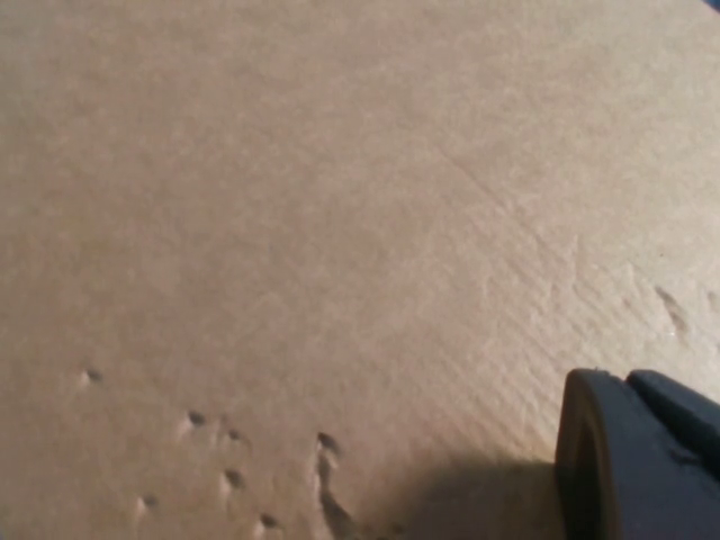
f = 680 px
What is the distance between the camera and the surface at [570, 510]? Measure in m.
Approximately 0.106 m

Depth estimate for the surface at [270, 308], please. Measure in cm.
Approximately 12.0 cm

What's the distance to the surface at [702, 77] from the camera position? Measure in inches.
Approximately 8.2 in

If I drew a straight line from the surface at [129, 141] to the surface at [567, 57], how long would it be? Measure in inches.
Approximately 4.9 in

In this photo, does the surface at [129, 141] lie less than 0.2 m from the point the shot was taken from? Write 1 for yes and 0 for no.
1

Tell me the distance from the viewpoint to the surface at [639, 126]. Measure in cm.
Approximately 18.5 cm

